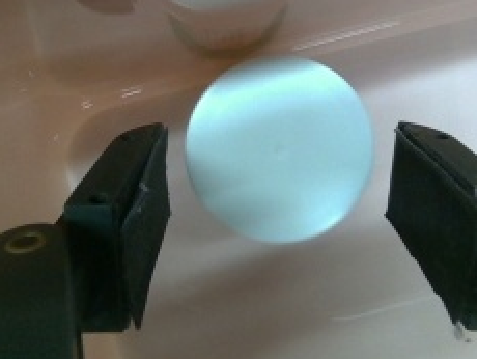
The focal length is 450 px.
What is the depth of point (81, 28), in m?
0.146
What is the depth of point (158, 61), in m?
0.148
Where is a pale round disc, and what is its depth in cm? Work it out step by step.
Pixel: (278, 148)
Endpoints: (185, 151), (372, 151)
Span in the image = 372 - 185 = 187 px
Physical span ~ 4.0 cm
Distance = focal length * physical span / span in the image = 450 * 4.0 / 187 = 9.6 cm
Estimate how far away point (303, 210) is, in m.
0.097
